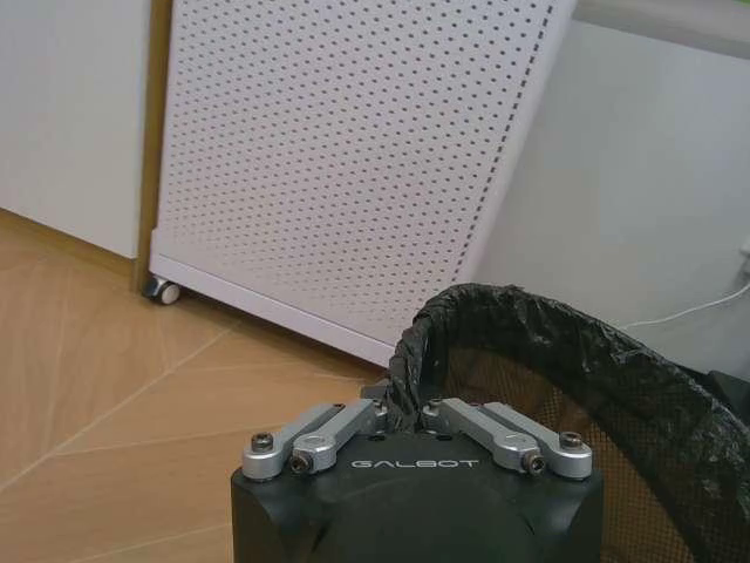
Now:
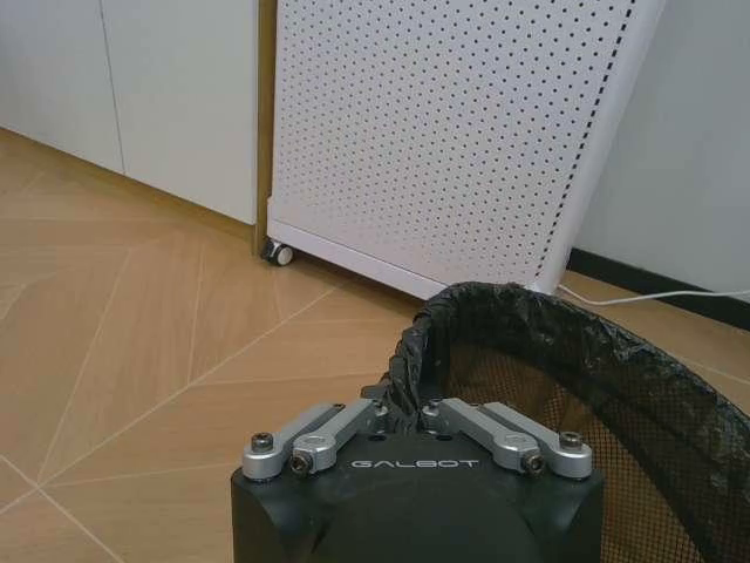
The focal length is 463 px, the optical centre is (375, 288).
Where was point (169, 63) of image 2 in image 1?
[33, 71]
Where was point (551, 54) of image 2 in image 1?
[454, 112]
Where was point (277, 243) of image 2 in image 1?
[161, 280]
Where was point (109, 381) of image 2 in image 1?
out of view
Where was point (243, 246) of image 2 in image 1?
[119, 282]
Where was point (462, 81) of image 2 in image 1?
[369, 128]
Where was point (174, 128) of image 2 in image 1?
[36, 144]
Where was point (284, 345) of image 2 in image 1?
[170, 397]
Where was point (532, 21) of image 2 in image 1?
[438, 80]
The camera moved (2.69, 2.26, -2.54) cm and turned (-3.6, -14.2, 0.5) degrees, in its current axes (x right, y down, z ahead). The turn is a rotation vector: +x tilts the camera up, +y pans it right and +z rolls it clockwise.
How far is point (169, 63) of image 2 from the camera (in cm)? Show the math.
Same point in image 1: (33, 71)
Lens distortion: small
With the camera's turn undone = (33, 71) rotated by (3.6, 14.2, -0.5) degrees = (177, 69)
Parallax in x = 177 - 169 = 8 px, too small to triangulate
Depth ≈ 88.3 cm
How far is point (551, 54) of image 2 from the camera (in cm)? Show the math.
Same point in image 1: (454, 112)
Lens distortion: small
With the camera's turn undone = (454, 112) rotated by (3.6, 14.2, -0.5) degrees = (582, 61)
Parallax in x = 582 - 551 = 31 px
Pixels from centre = 582 - 375 = 207 px
Depth = (focal length * move right - pixels from centre * move ahead) / parallax = (463 * 2.69 - 207 * (-2.54)) / 31 = (1245.47 - (-525.78)) / 31 = 1771.25 / 31 = 57.1 cm
